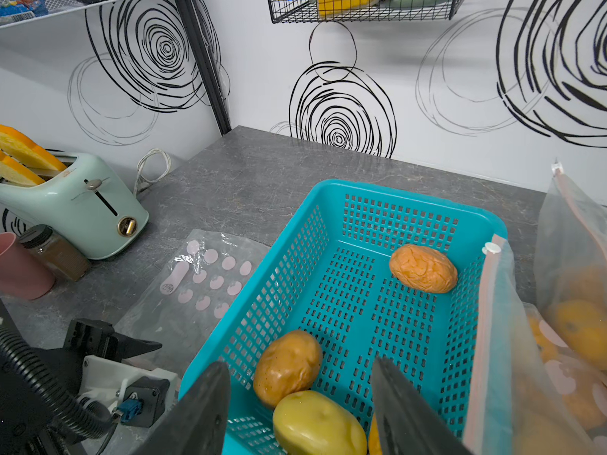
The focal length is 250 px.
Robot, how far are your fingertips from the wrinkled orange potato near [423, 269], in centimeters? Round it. approx 31 centimeters
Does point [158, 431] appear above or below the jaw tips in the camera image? below
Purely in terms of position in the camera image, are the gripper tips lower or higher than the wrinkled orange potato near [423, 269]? lower
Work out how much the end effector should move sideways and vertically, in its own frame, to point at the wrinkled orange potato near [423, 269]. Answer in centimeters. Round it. right: 17 centimeters, then down: 12 centimeters
